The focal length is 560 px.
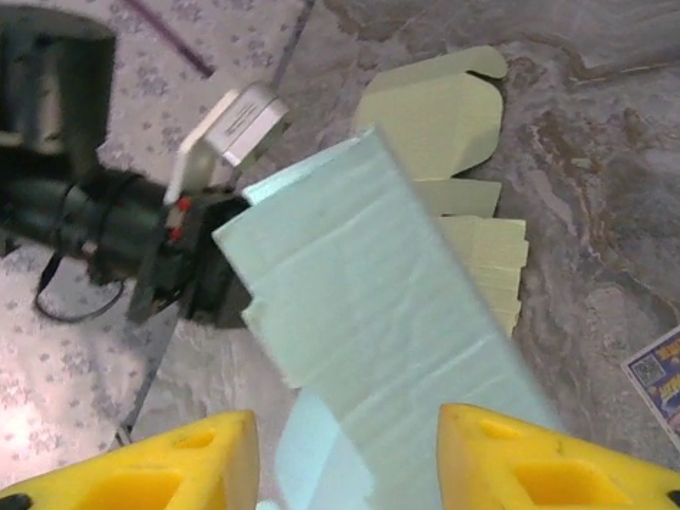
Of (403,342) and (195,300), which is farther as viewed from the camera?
(195,300)

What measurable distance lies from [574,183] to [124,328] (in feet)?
2.17

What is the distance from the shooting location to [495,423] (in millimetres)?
84

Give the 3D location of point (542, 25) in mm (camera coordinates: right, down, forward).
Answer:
(182, -206, 487)

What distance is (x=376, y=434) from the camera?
11.6cm

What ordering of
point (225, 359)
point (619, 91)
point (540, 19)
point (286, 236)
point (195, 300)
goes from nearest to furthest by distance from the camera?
point (286, 236), point (195, 300), point (619, 91), point (540, 19), point (225, 359)

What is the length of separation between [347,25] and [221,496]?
0.74 m

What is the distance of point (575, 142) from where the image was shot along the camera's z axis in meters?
0.43

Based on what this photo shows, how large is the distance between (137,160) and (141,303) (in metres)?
0.57

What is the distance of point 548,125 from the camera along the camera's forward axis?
17.80 inches

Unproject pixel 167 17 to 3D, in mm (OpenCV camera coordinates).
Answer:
(-240, -328, 755)

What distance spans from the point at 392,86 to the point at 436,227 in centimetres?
49.8

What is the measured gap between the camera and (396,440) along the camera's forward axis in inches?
4.60

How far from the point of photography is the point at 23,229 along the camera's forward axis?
294mm

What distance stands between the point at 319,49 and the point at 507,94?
0.36 m

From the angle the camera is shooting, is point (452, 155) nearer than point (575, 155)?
No

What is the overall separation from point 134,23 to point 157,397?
0.52 metres

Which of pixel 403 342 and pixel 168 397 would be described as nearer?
pixel 403 342

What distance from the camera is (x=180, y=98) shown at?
794mm

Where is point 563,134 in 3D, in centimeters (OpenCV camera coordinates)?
(17.8, -9.6, 43.9)

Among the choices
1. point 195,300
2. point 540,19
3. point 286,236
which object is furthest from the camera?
point 540,19

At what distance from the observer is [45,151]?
10.71 inches

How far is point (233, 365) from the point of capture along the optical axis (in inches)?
26.95
